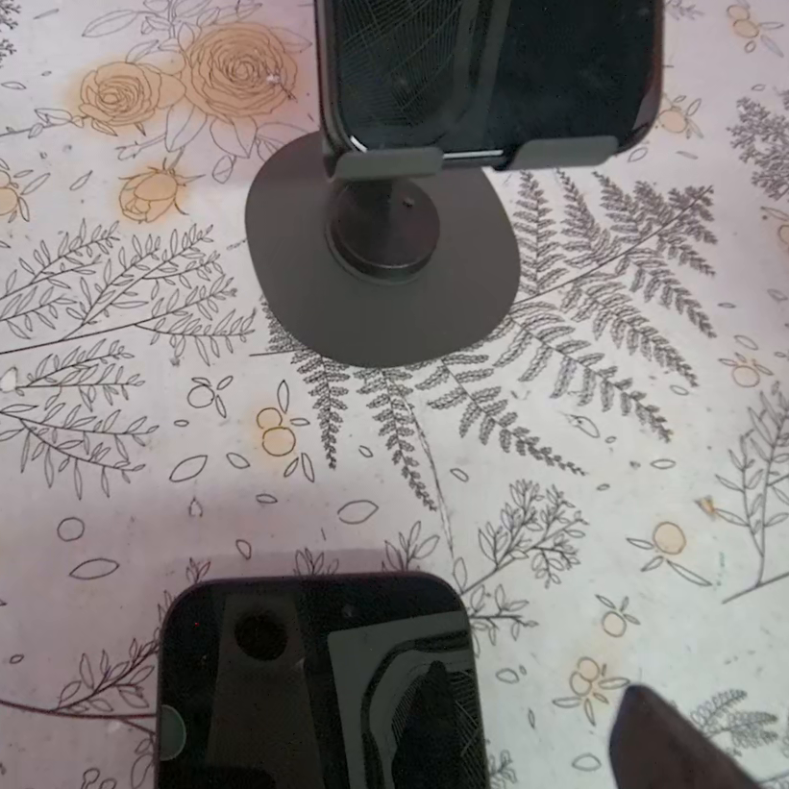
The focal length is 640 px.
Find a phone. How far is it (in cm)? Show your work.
Position in the image: (320, 717)
Opposite edges: (159, 736), (482, 736)
Size in pixels = 482 - 159 = 323 px
True size ~ 7.0 cm
Distance = focal length * true size / size in pixels = 640 * 7.0 / 323 = 13.9 cm
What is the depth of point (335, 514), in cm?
16.2
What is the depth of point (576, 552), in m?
0.16
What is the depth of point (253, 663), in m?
0.14
